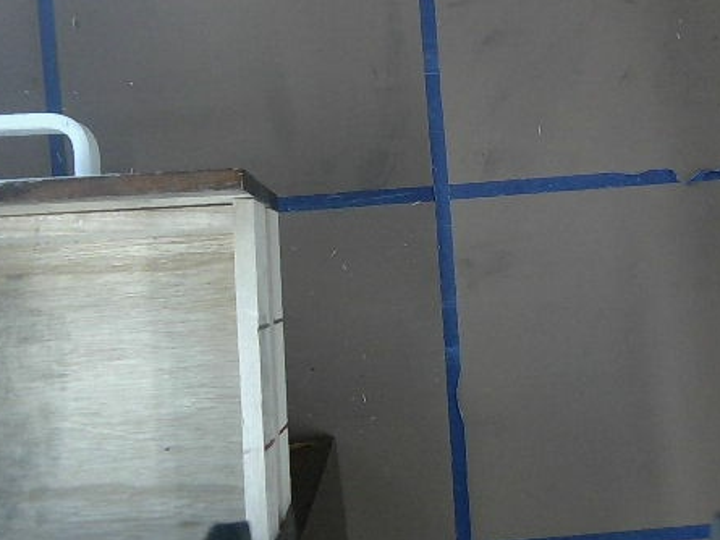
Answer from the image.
Input: the depth at the spot at (274, 209)? Reply in plain English.
Output: Roughly 38.2 centimetres.
Input: How far into the scene is the spot at (596, 76), counting from the camera? Reply in plain English.
Output: Somewhere near 47.5 centimetres.
Input: Is the camera more than 23 centimetres away from the spot at (444, 514)?
Output: Yes
Input: Quick one: depth of the spot at (584, 371)? Reply in plain English.
Output: Roughly 48.7 centimetres.
Input: From this vantage point, how far off is the spot at (581, 138)? Reply in plain English.
Output: The depth is 47.8 centimetres.
Input: Camera-to-spot at (160, 125) range? Reply in plain English.
Output: It's roughly 49.4 centimetres from the lens.
